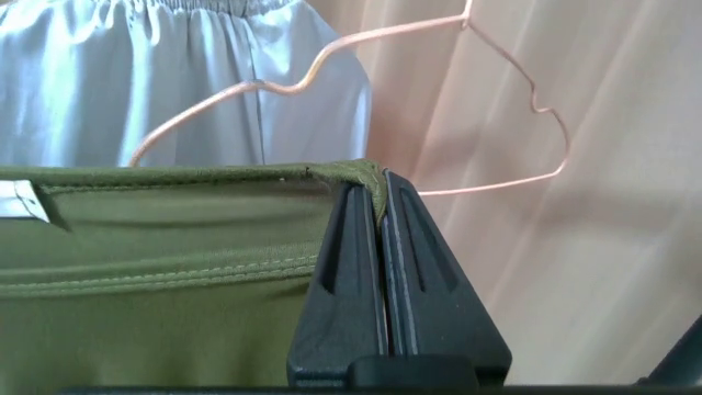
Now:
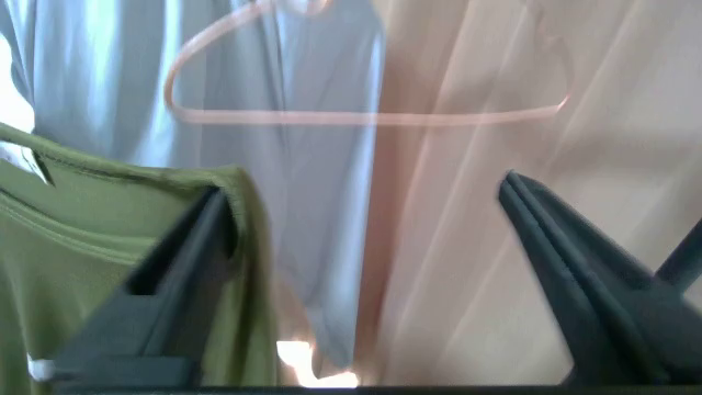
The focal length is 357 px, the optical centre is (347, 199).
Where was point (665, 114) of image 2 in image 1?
[651, 174]
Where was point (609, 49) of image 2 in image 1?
[594, 109]
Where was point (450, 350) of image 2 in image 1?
out of view
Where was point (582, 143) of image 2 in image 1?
[570, 199]
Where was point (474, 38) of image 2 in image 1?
[459, 92]
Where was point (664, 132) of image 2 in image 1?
[651, 191]
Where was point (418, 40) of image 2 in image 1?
[402, 90]
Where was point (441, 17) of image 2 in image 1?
[426, 69]
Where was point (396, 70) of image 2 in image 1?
[380, 120]
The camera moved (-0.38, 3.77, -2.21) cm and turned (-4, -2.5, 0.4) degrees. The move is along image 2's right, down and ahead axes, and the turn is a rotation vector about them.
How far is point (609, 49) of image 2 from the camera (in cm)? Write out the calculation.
In image 1: (594, 109)
Lens distortion: small
Corrected for the turn = (594, 109) rotated by (4, 2.5, -0.4) degrees = (623, 77)
Shift in y = 77 - 49 = 28 px
Pixels from centre = 77 - 199 = -122 px
Depth = (focal length × move down - pixels from centre × move ahead) / shift = (357 × 3.77 - (-122) × (-2.21)) / 28 = (1345.89 - 269.62) / 28 = 1076.27 / 28 = 38.4 cm
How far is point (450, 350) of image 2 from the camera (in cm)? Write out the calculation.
In image 1: out of view, so can't triangulate
Depth by eye ≈ 66.0 cm
